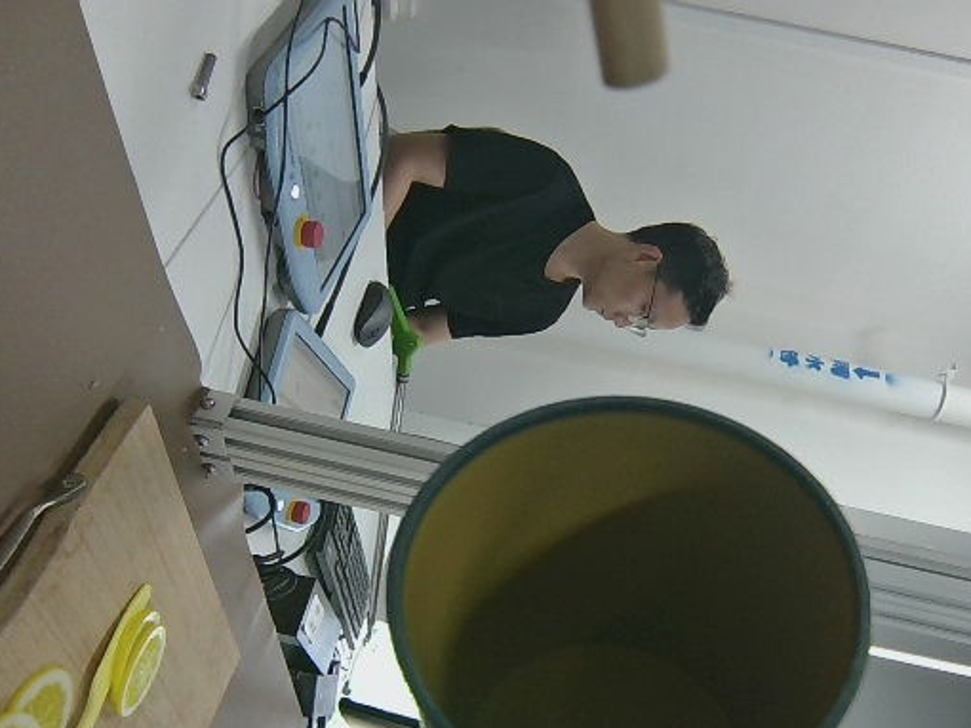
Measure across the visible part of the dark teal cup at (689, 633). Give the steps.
Physical size ≈ 7.5 cm
Endpoints: (423, 722), (864, 575)
Size in pixels = √((864 - 423)² + (722 - 575)²) = 465 px
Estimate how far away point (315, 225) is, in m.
0.92
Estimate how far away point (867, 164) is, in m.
2.48
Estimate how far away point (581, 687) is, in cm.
21.5
